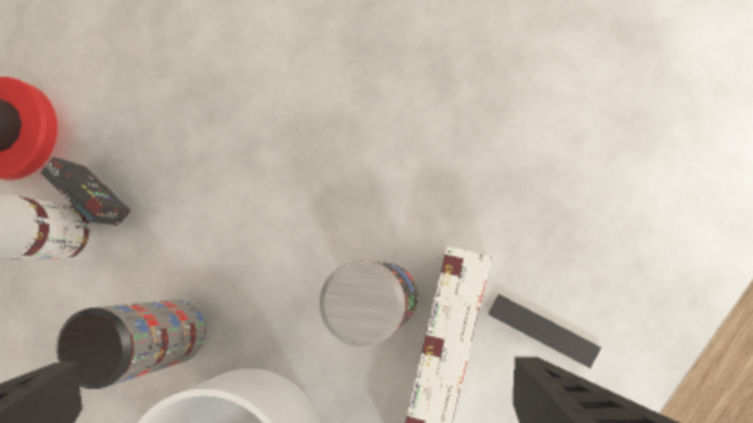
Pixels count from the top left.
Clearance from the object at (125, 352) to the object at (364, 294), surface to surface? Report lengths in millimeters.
126
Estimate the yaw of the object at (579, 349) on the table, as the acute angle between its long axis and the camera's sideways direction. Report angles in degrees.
28
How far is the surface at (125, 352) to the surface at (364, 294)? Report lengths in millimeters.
160
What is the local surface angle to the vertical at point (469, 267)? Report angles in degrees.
90
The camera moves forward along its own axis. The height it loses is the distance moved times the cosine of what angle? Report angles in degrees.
9
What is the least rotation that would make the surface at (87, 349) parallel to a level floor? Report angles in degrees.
0
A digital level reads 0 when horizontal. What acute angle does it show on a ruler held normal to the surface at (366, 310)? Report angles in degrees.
90
